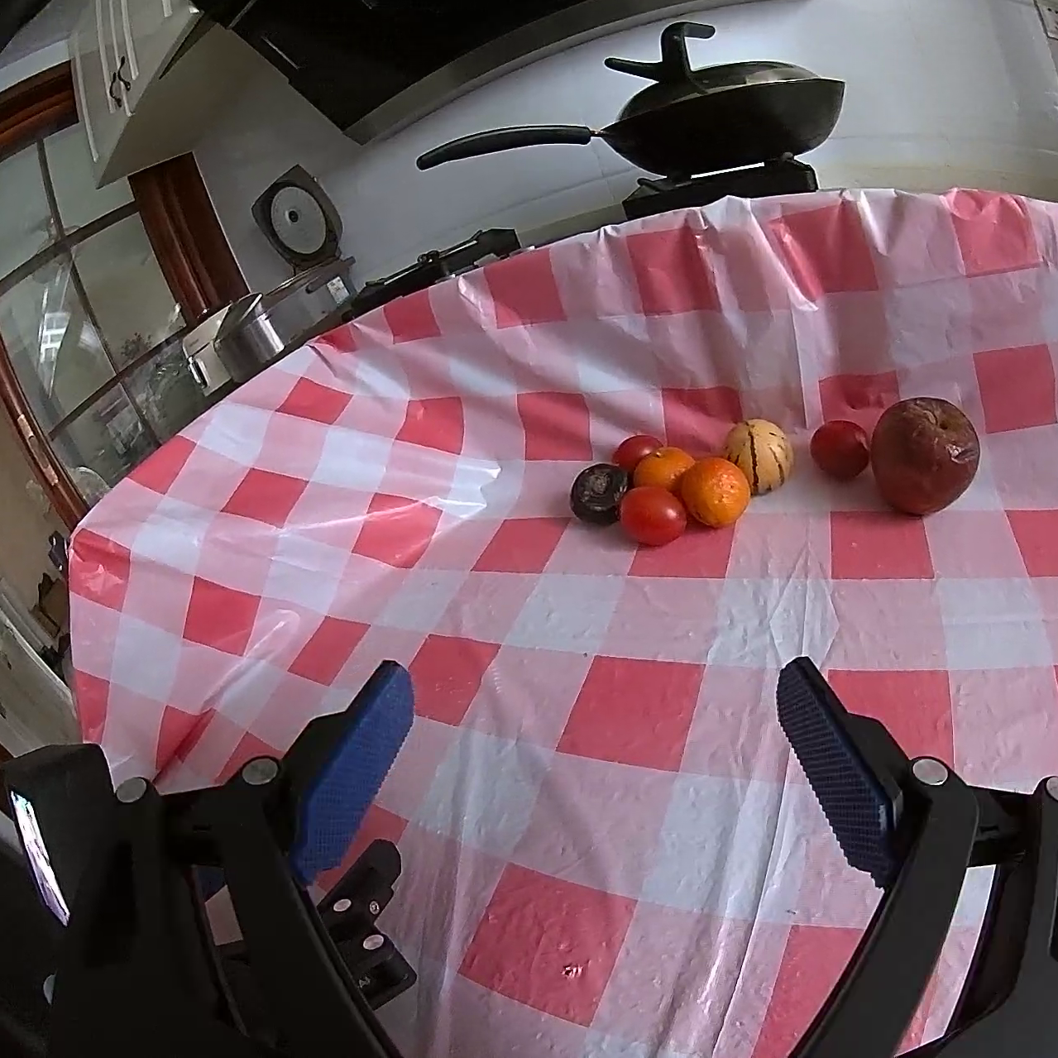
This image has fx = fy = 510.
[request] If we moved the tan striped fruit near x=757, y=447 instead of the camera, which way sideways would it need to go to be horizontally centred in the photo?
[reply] left
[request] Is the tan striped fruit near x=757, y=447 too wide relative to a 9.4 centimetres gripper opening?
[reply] no
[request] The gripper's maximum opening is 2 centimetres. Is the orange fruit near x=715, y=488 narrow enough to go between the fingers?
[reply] no
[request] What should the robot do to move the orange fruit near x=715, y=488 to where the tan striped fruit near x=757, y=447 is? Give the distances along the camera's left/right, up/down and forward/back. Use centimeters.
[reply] right 2.8 centimetres / up 2.6 centimetres / forward 1.0 centimetres
